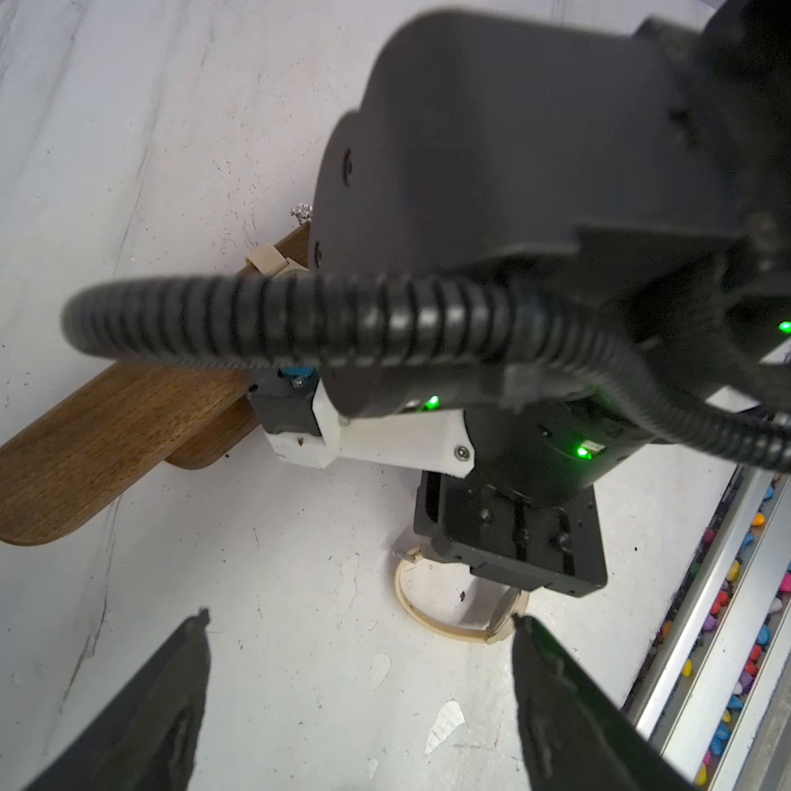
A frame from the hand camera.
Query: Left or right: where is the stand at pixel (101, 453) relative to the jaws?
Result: left
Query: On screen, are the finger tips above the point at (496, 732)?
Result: yes
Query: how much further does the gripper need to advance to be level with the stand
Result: 11.5 centimetres
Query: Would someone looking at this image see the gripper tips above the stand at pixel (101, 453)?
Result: no
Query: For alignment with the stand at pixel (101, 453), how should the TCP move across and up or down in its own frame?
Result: left by 12.7 centimetres and down by 3.3 centimetres
